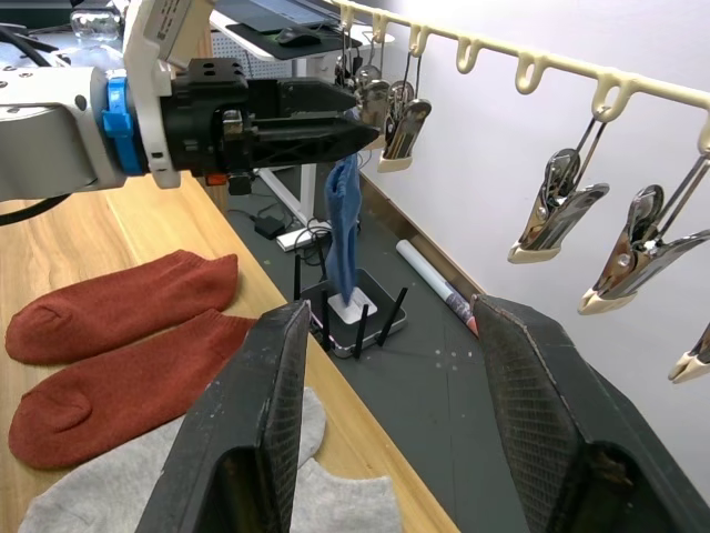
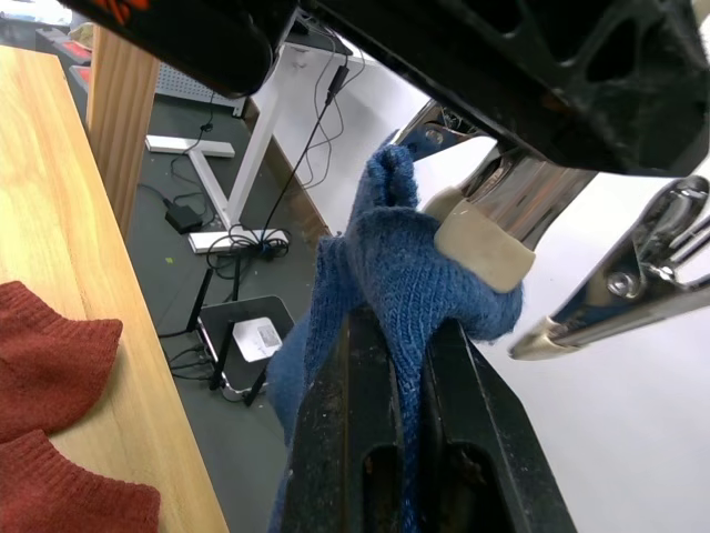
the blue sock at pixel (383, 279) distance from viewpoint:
8.0 cm.
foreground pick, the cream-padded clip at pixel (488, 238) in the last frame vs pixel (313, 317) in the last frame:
The cream-padded clip at pixel (488, 238) in the last frame.
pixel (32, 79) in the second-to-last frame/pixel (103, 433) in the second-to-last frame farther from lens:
Pixel (103, 433) in the second-to-last frame.
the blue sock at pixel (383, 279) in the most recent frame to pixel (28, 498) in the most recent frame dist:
20.0 cm.
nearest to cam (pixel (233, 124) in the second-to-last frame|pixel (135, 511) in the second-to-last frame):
Pixel (233, 124) in the second-to-last frame.
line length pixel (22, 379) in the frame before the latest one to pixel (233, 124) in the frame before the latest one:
28.3 cm.
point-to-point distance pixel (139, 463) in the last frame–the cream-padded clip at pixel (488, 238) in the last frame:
21.4 cm.
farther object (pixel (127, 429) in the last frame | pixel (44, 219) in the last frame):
Pixel (44, 219) in the last frame.
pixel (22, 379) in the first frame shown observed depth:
33.7 cm.
